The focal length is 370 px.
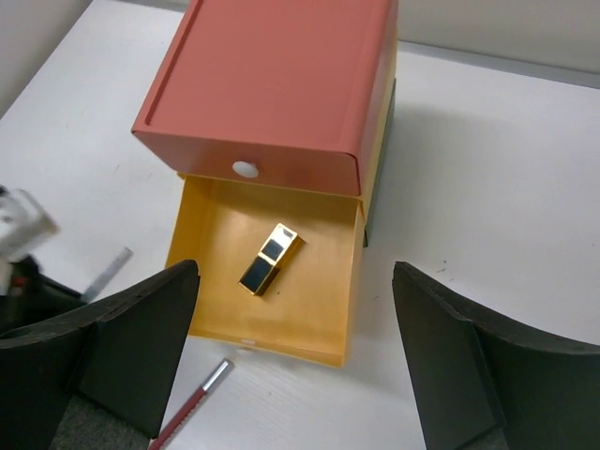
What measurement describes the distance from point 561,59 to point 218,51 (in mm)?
450

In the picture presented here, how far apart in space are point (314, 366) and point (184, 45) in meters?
0.348

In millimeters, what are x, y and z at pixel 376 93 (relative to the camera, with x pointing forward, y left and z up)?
(288, -53, 101)

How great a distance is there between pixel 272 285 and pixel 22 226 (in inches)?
8.46

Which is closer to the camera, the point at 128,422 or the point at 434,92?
the point at 128,422

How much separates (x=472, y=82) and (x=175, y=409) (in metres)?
0.563

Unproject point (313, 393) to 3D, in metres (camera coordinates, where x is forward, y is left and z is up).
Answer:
(0.400, -0.006, -0.187)

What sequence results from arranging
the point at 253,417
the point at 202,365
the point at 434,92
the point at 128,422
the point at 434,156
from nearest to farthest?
the point at 128,422, the point at 253,417, the point at 202,365, the point at 434,156, the point at 434,92

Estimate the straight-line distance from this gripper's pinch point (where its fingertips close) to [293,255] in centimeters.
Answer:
23.6

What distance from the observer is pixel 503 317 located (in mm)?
89

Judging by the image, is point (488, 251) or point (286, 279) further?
point (488, 251)

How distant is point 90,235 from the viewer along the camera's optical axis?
53.4 cm

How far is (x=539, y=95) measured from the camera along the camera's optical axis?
0.475 meters

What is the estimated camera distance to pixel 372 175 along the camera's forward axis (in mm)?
349

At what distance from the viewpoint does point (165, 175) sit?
54.6 centimetres

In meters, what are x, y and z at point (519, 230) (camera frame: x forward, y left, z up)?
(0.420, -0.243, -0.009)

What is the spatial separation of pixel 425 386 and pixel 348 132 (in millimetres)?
182

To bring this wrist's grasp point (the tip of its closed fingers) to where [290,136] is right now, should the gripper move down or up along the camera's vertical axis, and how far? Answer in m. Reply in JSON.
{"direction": "up", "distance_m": 0.080}

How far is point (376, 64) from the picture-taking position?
0.892 feet

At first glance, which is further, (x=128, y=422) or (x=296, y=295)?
(x=296, y=295)

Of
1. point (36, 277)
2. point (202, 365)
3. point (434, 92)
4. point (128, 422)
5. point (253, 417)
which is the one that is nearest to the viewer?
point (128, 422)

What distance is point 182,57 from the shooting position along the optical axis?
315 mm

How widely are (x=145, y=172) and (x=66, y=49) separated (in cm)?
37.2

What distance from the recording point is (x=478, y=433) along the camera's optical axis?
77 mm

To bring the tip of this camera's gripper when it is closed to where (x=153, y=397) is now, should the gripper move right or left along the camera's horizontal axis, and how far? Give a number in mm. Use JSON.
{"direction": "left", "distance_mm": 40}

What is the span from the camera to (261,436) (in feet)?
1.293

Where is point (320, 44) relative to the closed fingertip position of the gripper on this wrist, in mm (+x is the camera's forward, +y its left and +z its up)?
(137, -15, 158)
